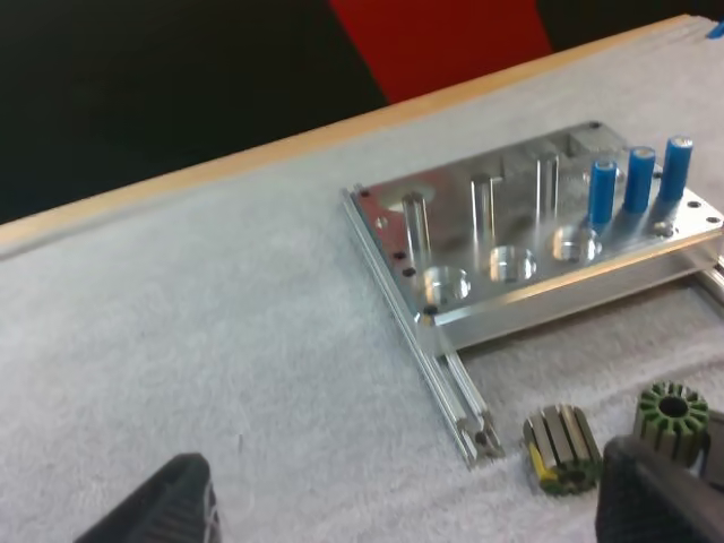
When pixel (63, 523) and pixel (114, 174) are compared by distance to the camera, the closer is pixel (63, 523).
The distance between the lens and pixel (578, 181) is 22 inches.
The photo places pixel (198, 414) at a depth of 20 inches.
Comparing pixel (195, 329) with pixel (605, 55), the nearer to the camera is pixel (195, 329).
